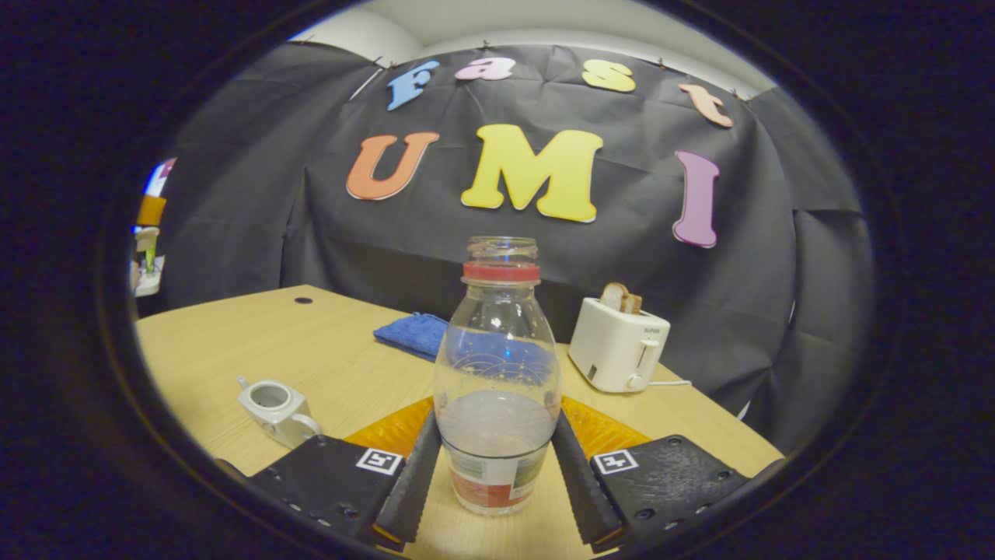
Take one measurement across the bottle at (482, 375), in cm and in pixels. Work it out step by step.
Physical size ≈ 5.6 cm
Edges: (434, 375), (560, 375)
Size in pixels = 560 − 434 = 126 px
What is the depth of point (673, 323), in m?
0.591
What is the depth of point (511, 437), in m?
0.098
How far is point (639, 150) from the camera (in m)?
0.519
